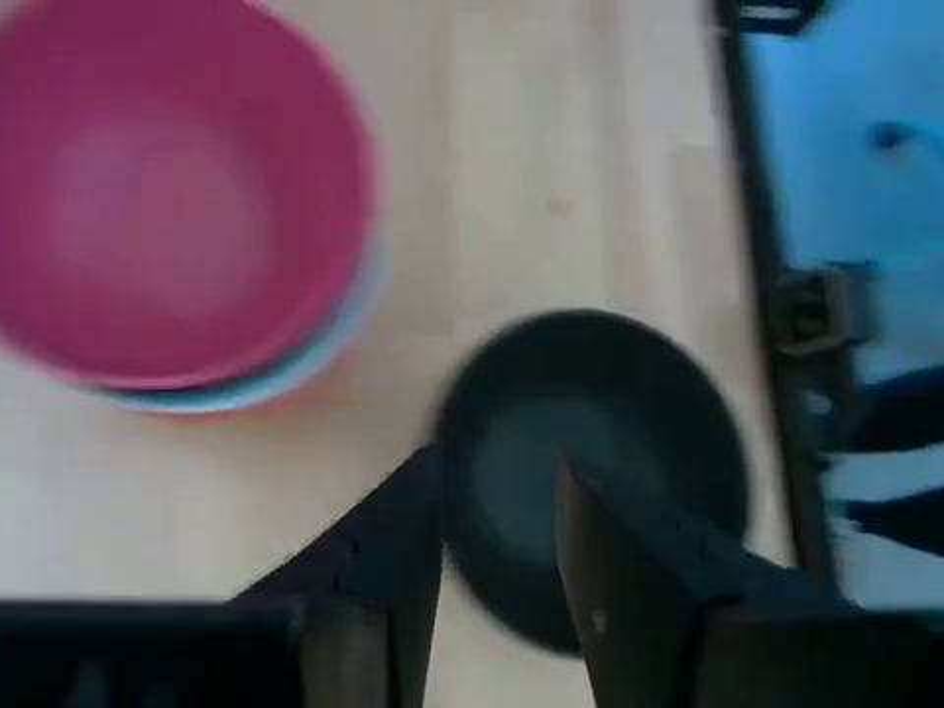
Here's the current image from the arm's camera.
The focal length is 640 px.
- If the light blue bowl seen at (248,392) were pushed a little toward the left edge of the frame, would it get farther from the centre?
- yes
- To push the light blue bowl seen at (248,392) off the farther of the photo's left and right edges, which side of it do I poke, right or left?
- left
